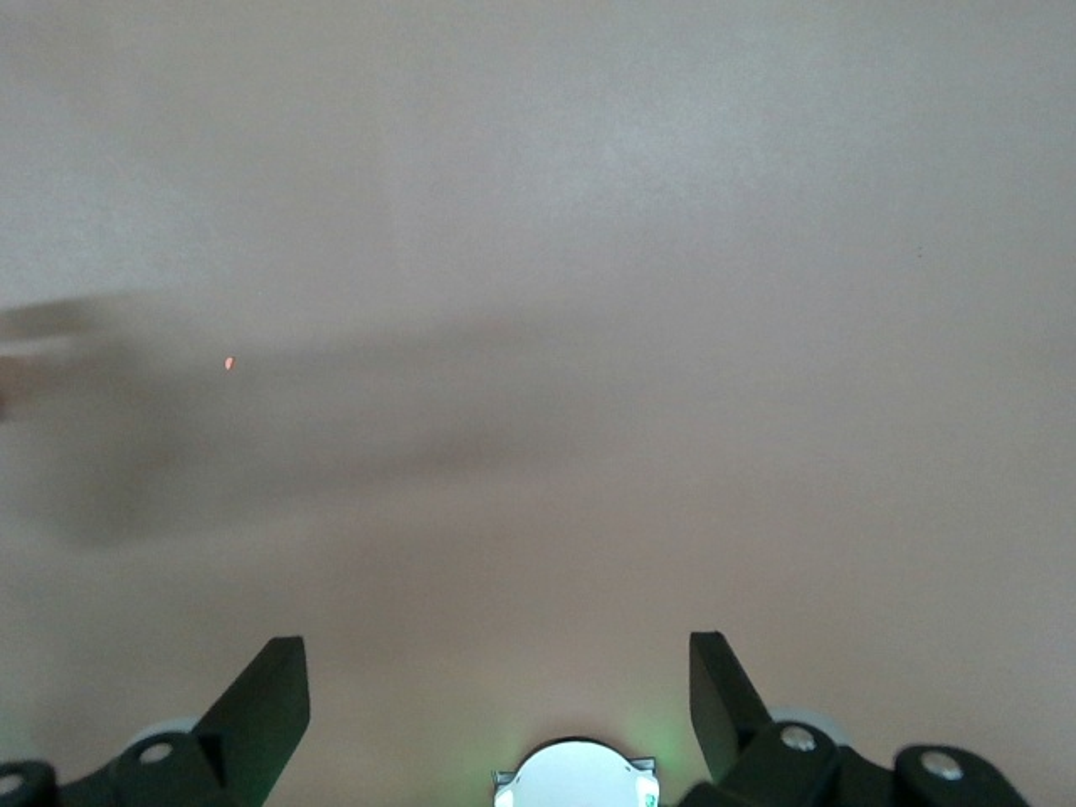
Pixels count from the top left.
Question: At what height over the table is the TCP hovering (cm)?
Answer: 46.2 centimeters

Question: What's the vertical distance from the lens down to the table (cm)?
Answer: 60.4 centimeters

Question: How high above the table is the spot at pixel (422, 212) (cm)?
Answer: 0.0 centimeters

